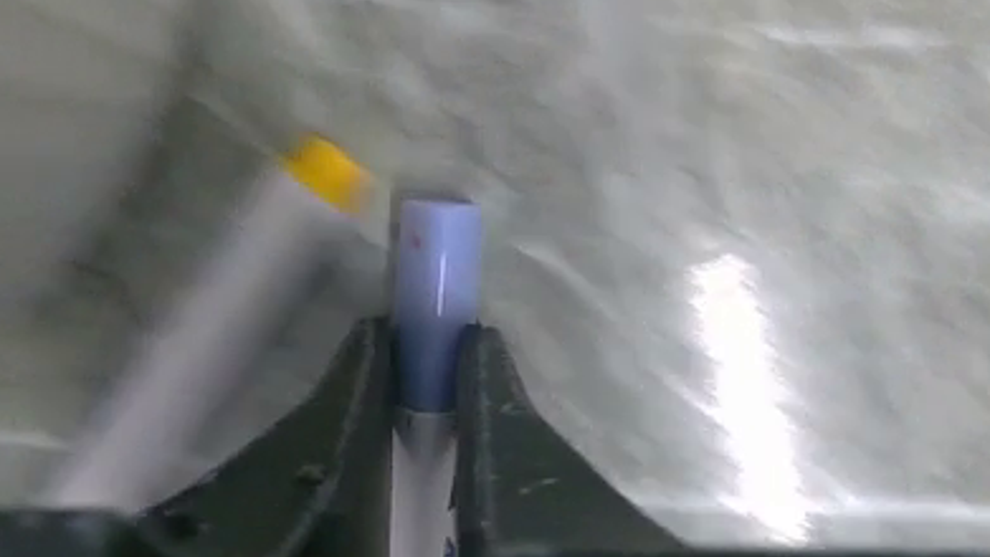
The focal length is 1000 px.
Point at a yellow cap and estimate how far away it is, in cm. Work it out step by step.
Position in the image: (320, 165)
Edge pixels: (296, 149), (360, 195)
Span in the image = √((360 - 296)² + (195 - 149)²) = 79 px
Physical span ≈ 1.2 cm
Depth = focal length × physical span / span in the image = 1000 × 1.2 / 79 = 15.2 cm
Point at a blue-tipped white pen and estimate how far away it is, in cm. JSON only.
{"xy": [439, 234], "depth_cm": 14.3}
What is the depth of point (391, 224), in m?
0.153
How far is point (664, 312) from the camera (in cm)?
15.7
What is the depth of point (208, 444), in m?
0.152
